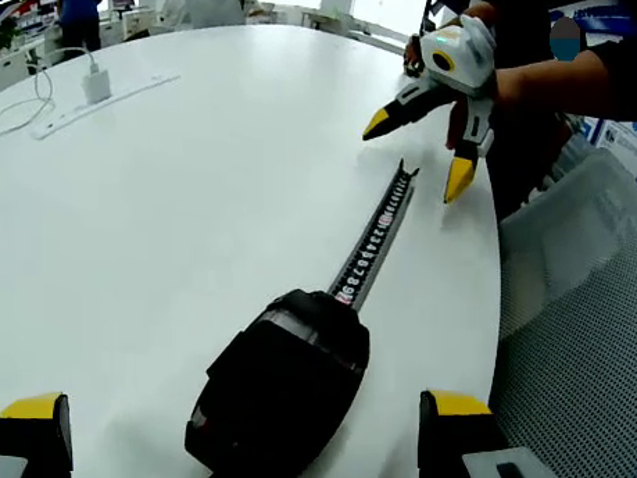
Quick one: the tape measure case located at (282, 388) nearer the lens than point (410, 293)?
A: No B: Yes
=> B
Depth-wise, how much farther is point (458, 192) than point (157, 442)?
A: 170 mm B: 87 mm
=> A
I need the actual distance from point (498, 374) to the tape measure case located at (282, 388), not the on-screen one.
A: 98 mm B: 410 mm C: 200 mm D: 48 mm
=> C
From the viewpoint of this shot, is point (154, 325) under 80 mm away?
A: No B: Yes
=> A
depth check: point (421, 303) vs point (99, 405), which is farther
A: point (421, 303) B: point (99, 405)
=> A
